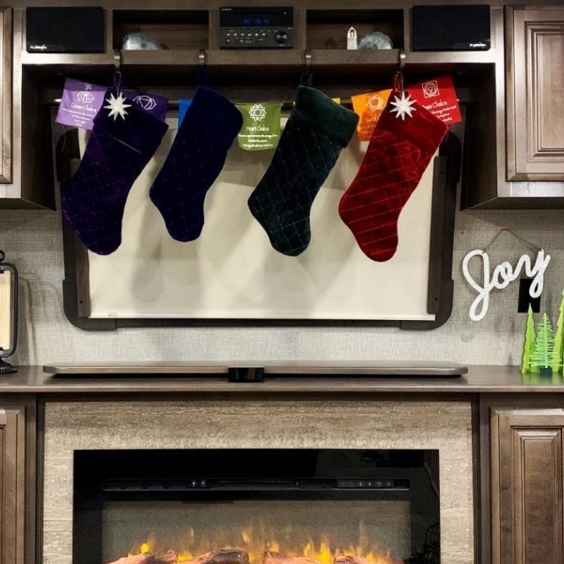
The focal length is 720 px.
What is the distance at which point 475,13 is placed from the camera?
98.0 inches

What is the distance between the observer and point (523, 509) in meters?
2.30

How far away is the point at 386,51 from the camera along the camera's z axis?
8.10 feet

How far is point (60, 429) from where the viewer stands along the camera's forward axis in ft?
7.59

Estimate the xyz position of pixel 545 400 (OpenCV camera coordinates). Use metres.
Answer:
(0.85, 0.38, 2.34)

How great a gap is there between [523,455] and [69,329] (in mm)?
1727

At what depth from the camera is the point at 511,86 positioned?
8.20ft

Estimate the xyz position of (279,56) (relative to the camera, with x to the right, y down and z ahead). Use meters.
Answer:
(-0.01, -0.76, 2.45)

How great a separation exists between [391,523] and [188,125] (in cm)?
150

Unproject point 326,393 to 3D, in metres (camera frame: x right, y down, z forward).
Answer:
(0.14, 0.36, 2.34)

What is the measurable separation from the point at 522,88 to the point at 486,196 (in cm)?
38

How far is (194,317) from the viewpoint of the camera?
2751mm

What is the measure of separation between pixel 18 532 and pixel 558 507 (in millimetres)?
1725

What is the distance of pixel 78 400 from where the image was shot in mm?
2320

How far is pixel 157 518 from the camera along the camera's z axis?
238 centimetres

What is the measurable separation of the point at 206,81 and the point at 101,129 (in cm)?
39

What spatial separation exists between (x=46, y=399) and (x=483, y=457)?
4.71 ft

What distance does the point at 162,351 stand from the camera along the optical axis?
110 inches
